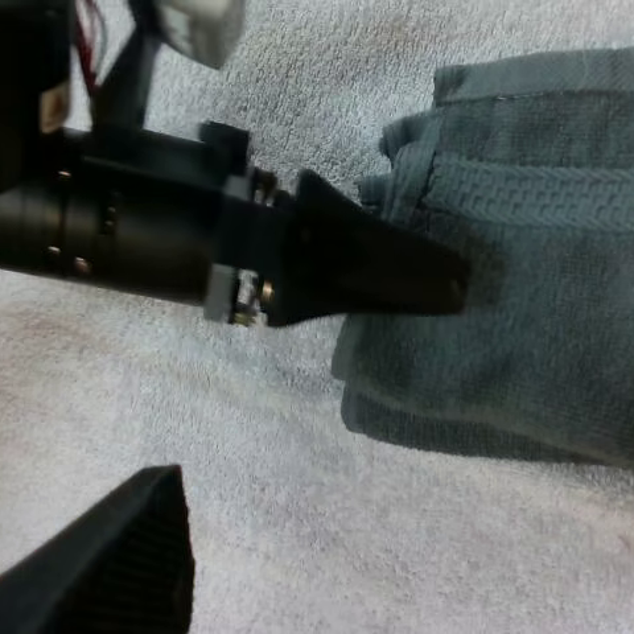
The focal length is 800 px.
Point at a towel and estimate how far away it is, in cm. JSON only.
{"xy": [571, 264], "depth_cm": 31.7}
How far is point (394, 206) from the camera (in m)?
0.372
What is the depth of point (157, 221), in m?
0.250
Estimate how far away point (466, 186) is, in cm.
35.3
